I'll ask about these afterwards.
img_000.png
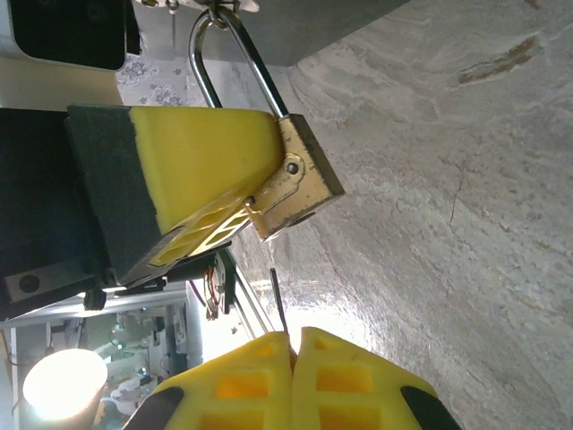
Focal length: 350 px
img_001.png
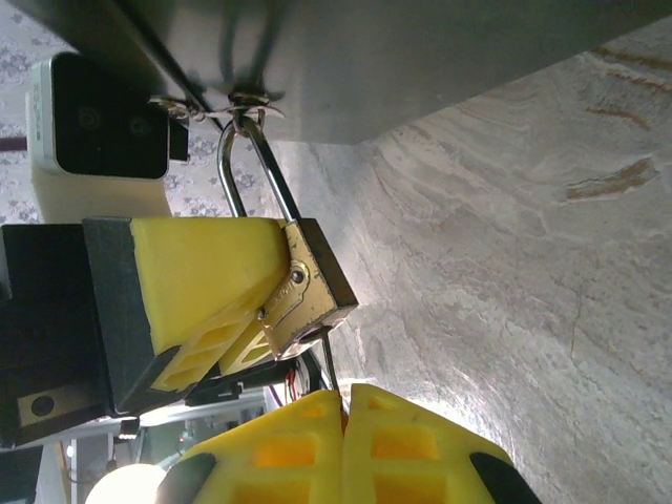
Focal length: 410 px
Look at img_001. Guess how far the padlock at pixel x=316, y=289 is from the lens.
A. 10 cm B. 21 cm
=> A.
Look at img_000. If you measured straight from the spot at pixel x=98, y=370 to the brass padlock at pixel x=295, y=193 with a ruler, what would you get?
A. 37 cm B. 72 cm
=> B.
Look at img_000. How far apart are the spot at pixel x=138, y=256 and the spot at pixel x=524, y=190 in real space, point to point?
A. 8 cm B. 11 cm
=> B.
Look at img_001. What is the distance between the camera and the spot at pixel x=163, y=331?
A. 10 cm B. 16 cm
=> A.
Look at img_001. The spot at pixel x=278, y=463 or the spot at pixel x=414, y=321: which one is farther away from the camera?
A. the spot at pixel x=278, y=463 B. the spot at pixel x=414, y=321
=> B.
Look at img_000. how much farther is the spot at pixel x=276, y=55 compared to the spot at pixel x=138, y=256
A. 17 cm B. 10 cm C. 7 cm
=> B.
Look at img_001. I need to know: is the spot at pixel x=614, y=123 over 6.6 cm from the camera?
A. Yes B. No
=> A.
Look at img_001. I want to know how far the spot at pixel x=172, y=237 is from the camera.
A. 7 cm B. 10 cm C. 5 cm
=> B.
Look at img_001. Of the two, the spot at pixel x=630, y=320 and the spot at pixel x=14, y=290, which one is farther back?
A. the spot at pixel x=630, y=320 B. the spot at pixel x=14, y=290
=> B.
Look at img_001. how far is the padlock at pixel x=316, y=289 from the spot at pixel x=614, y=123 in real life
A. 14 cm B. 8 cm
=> B.
